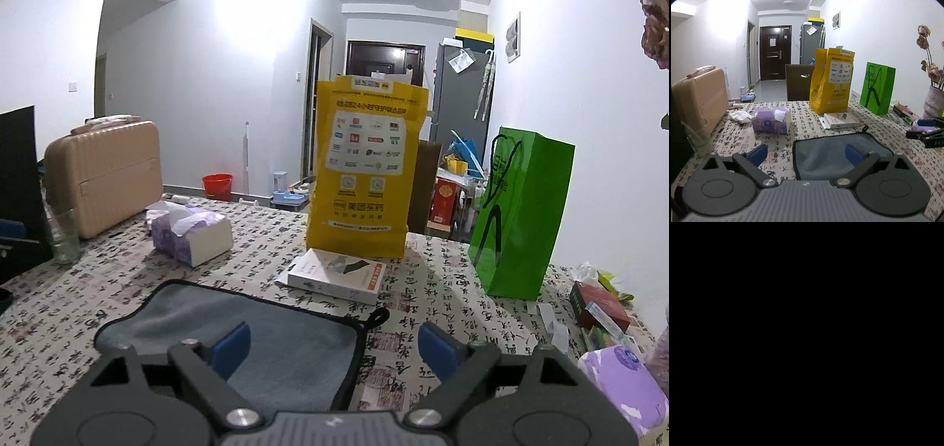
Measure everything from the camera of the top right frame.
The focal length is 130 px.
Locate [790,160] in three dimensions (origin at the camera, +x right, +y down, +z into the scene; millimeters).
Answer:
(-48, 131, 343)

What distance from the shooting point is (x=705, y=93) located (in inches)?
14.03

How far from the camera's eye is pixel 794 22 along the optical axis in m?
3.75

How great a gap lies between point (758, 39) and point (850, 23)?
3.68 meters

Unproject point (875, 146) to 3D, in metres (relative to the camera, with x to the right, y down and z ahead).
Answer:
(0.224, 0.107, 0.368)

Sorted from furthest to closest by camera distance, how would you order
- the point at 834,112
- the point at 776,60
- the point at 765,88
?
the point at 776,60 > the point at 765,88 > the point at 834,112

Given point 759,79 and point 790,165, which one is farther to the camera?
point 759,79

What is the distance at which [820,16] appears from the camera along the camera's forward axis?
2851 millimetres

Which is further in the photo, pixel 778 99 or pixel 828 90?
pixel 778 99

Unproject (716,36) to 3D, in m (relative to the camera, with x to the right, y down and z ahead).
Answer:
(-1.972, -1.674, 1.841)

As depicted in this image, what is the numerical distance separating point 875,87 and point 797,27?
4.47 m

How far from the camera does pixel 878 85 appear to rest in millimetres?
594

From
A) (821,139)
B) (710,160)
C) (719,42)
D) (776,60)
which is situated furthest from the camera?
(776,60)

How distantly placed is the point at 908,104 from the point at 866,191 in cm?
104.9

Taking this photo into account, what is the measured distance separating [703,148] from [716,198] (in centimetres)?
40.0

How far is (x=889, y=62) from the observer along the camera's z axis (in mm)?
914

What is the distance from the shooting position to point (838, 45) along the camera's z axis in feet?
6.59

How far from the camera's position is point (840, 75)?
51.3 cm

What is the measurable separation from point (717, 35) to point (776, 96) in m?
2.10

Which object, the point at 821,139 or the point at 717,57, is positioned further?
the point at 717,57

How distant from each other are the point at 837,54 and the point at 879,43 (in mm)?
928

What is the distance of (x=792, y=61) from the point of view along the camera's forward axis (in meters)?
4.39

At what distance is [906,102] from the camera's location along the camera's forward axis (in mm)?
784
